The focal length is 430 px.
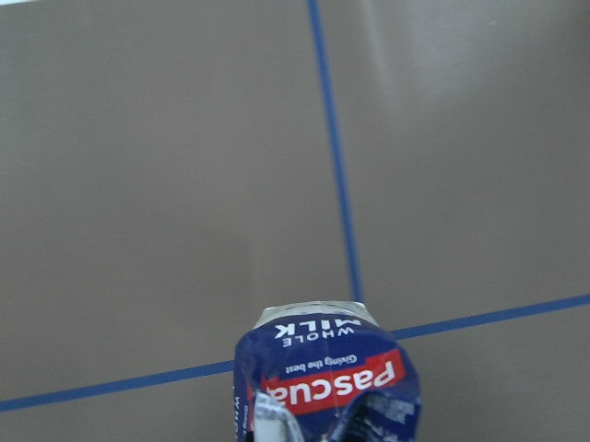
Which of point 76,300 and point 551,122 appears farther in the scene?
point 551,122

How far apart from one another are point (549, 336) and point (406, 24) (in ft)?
1.125

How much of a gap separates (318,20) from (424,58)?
11.2 cm

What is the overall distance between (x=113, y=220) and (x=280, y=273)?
164 mm

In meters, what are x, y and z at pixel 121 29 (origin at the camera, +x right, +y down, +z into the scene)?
(-0.167, -0.186, 0.410)

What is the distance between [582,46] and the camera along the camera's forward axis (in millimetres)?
446

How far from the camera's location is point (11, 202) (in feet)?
1.299

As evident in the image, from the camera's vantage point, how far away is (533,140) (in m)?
0.435

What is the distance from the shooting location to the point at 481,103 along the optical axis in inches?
17.06

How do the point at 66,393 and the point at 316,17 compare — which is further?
the point at 316,17

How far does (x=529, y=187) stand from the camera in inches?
16.99

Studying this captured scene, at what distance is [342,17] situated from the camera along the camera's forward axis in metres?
0.427

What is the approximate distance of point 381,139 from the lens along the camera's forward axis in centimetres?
42.2

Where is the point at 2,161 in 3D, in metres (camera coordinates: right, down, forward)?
(-0.273, -0.058, 0.398)

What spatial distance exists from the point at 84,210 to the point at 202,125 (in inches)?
5.33

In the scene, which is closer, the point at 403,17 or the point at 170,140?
the point at 170,140

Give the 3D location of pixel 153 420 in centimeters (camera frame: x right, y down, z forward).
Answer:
(-12.9, 17.9, 38.9)

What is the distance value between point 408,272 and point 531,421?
0.189 m

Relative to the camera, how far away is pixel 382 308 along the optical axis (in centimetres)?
41.1

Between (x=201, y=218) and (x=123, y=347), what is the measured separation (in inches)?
5.43

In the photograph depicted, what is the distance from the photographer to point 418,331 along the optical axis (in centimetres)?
41.3
